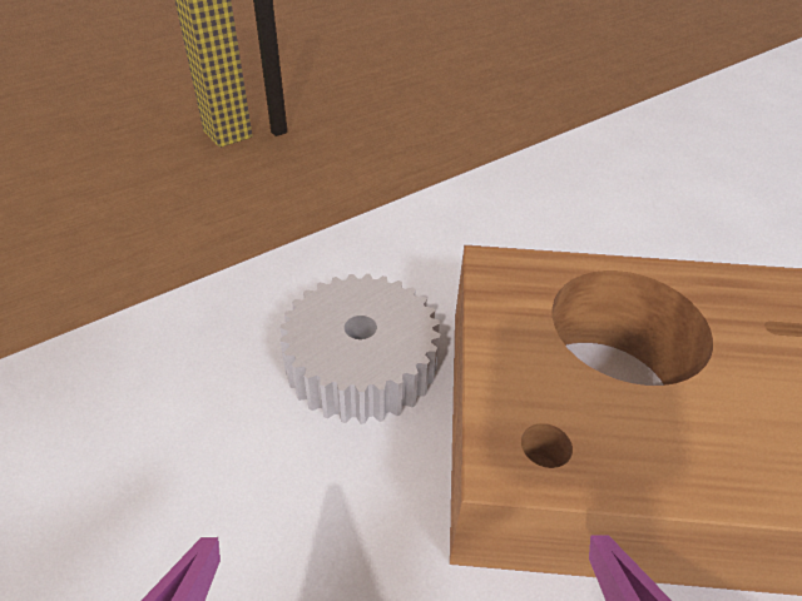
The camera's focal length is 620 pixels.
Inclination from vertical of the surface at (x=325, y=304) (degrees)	90 deg
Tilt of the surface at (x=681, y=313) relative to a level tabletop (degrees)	90 deg
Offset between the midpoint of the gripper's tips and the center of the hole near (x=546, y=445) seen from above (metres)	0.053 meters
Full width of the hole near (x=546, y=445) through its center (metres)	0.014 meters
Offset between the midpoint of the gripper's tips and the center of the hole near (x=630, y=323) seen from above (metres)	0.109 meters
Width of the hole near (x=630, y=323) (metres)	0.050 meters
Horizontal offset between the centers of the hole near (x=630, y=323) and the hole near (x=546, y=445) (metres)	0.057 meters
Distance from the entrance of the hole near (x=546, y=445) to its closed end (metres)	0.015 meters
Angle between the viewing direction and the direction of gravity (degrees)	45 deg
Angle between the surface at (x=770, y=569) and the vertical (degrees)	0 deg
